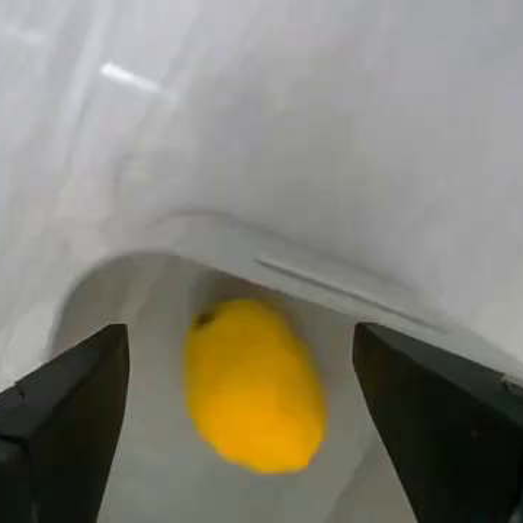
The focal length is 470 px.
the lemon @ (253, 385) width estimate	4.8 centimetres
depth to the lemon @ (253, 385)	15.4 centimetres
